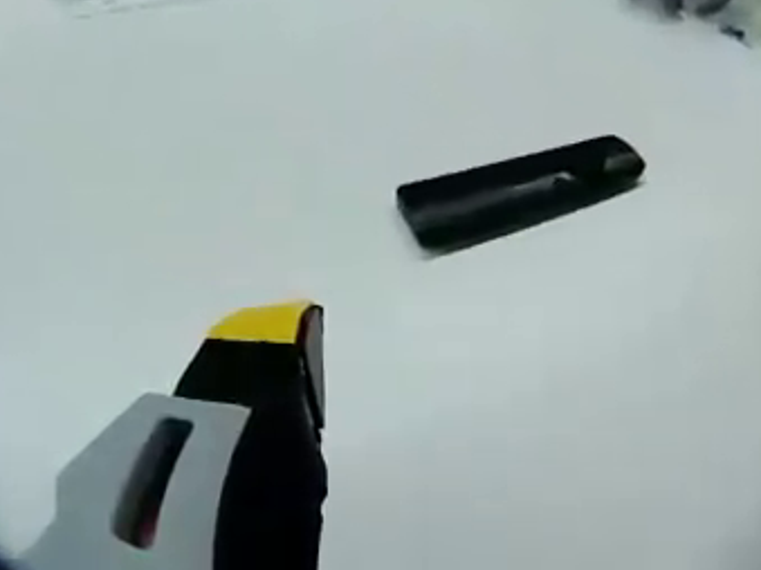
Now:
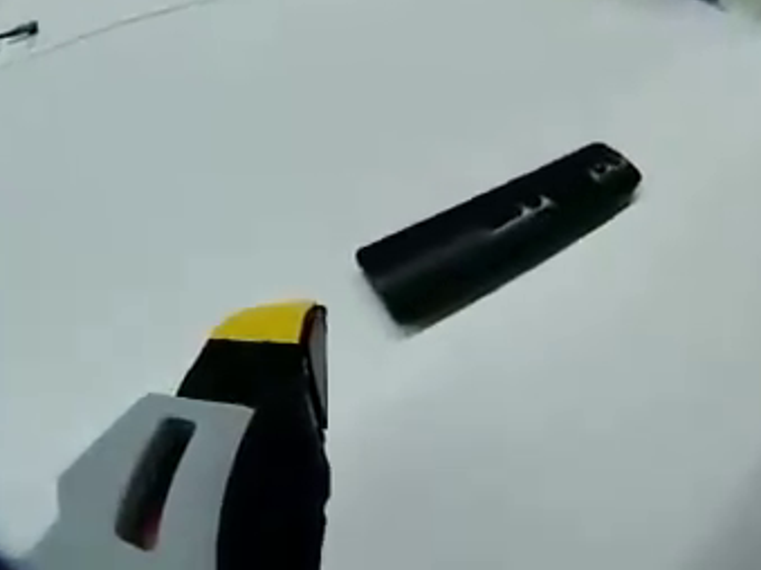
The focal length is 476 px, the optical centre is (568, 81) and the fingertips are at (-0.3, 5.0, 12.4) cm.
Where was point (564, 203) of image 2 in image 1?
[577, 176]
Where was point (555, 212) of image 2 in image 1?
[569, 182]
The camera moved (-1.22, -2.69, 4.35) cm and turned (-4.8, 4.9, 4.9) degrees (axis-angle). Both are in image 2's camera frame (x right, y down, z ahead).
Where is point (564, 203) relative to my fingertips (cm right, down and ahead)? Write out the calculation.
In image 1: (577, 176)
Lens distortion: small
With the camera's turn undone = (577, 176) rotated by (4.8, -4.9, -4.9) degrees = (543, 136)
Shift in y = 136 - 203 = -67 px
Pixels from centre = 136 - 81 = 55 px
Depth = (focal length * move down - pixels from centre * move ahead) / shift = (476 * (-2.69) - 55 * 4.35) / (-67) = (-1280.44 - 239.25) / (-67) = -1519.69 / (-67) = 22.7 cm
Right of the camera = (x - centre x) * depth / focal length = (564 - 568) * 22.7 / 476 = -0.2 cm
Down from the camera = (y - centre y) * depth / focal length = (203 - 81) * 22.7 / 476 = 5.8 cm
Offset = (right, down, depth) - fingertips = (-0.2, 5.8, 22.7) - (-0.3, 5.0, 12.4) = (0.1, 0.8, 10.3) cm
Between the fingers? no
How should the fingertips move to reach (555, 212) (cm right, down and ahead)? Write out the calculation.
In image 1: (569, 182)
Lens distortion: small
With the camera's turn undone = (569, 182) rotated by (4.8, -4.9, -4.9) degrees = (535, 142)
Shift in y = 142 - 212 = -70 px
Pixels from centre = 142 - 81 = 61 px
Depth = (focal length * move down - pixels from centre * move ahead) / shift = (476 * (-2.69) - 61 * 4.35) / (-70) = (-1280.44 - 265.35) / (-70) = -1545.79 / (-70) = 22.1 cm
Right of the camera = (x - centre x) * depth / focal length = (555 - 568) * 22.1 / 476 = -0.6 cm
Down from the camera = (y - centre y) * depth / focal length = (212 - 81) * 22.1 / 476 = 6.1 cm
Offset = (right, down, depth) - fingertips = (-0.6, 6.1, 22.1) - (-0.3, 5.0, 12.4) = (-0.3, 1.1, 9.7) cm
Between the fingers? no
